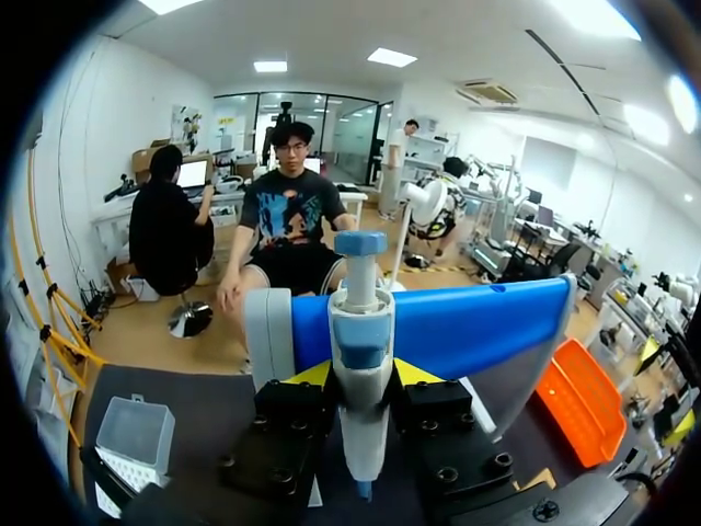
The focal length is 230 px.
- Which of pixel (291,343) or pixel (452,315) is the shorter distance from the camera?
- Pixel (291,343).
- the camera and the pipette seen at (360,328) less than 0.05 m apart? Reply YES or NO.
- NO.
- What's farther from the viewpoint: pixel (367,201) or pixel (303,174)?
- Pixel (367,201).
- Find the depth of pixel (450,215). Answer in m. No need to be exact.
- Approximately 2.00 m.
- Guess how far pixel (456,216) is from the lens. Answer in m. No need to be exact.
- Approximately 2.03 m.
